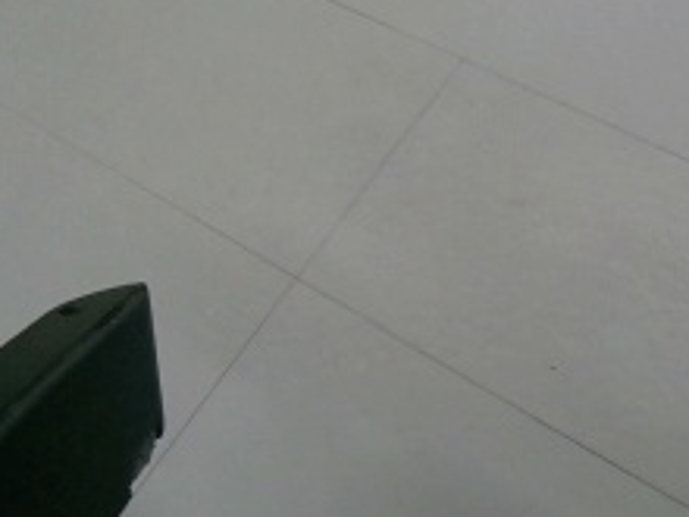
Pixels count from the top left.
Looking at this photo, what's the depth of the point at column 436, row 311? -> Close to 18.6 cm.
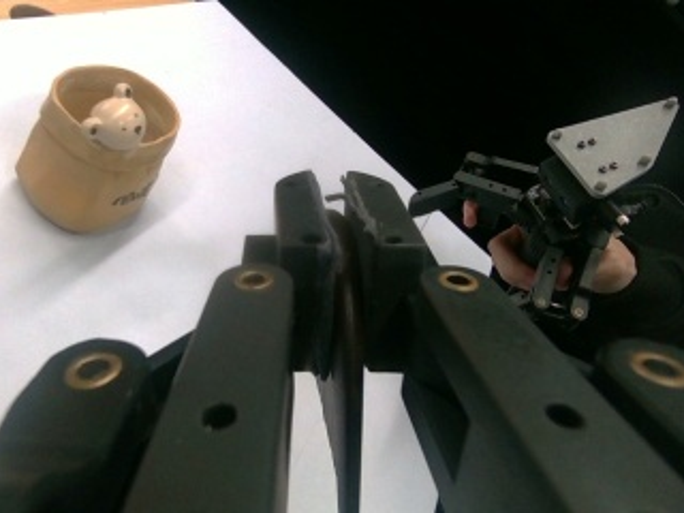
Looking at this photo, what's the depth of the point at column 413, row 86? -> Close to 112.2 cm.
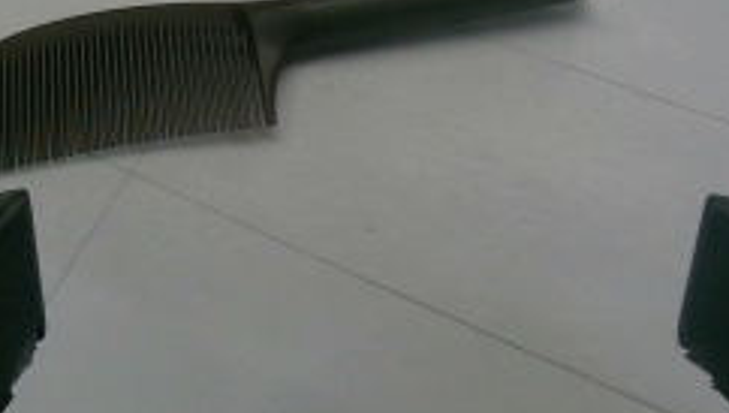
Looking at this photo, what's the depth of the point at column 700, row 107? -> Close to 21.5 cm.
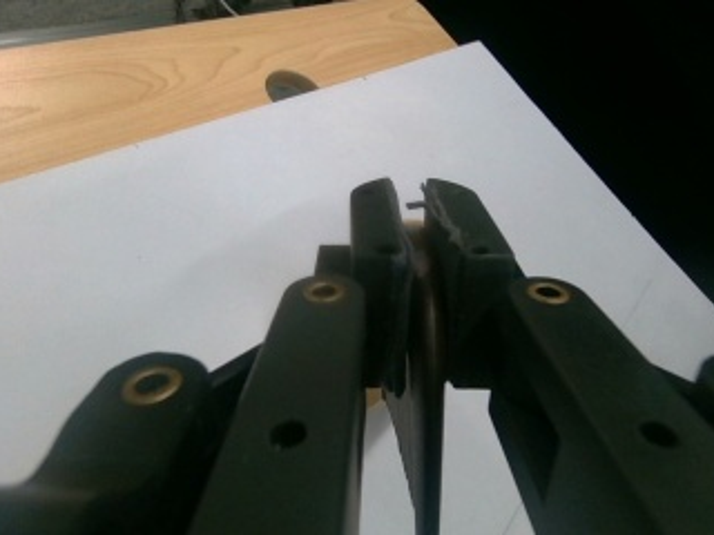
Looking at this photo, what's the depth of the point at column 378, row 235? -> Close to 9.5 cm.
